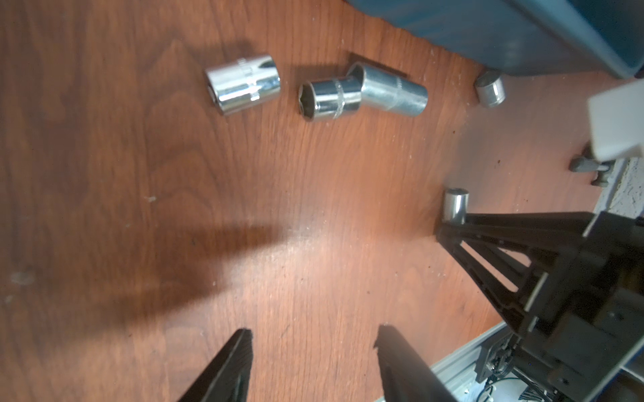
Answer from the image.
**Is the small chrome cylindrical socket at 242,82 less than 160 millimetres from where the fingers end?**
yep

